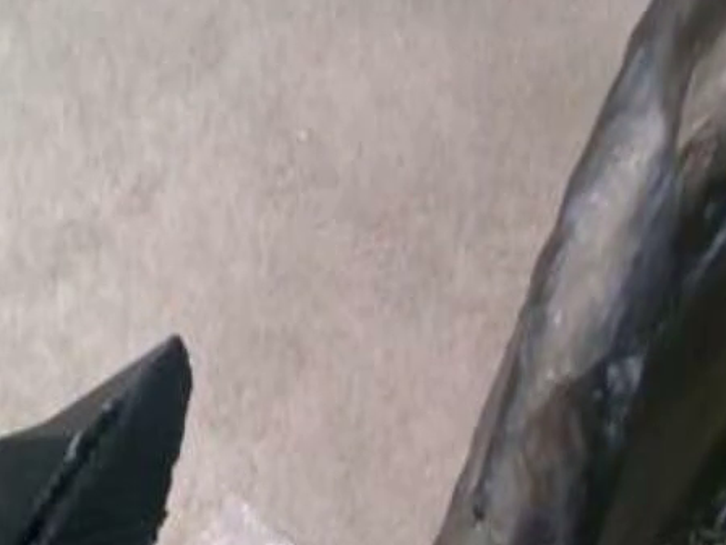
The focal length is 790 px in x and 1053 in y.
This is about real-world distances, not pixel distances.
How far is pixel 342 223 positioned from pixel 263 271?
0.144ft

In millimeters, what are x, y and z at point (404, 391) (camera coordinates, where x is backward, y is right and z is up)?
(-378, 21, -43)

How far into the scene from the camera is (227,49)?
0.439 meters

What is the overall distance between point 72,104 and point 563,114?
0.841ft

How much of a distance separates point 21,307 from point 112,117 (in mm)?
86

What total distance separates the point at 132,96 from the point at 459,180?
17.3cm

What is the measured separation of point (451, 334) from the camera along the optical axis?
38.9 cm

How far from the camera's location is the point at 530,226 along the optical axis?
1.324 feet

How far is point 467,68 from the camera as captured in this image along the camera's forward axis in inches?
17.12

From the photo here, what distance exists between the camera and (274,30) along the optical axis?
44.3 cm

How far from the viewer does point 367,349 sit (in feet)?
1.262

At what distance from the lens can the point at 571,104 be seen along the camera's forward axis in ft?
1.383

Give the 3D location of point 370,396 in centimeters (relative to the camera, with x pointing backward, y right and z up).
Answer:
(-37.7, 0.5, -4.5)

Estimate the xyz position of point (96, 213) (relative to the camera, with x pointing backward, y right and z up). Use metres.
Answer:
(-0.407, -0.129, 0.021)

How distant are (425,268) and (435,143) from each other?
0.180 ft

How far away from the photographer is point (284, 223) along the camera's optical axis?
16.06 inches

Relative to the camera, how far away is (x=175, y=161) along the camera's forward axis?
419mm

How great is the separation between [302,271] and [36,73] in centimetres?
16.3

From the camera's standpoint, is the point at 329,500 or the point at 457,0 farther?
the point at 457,0
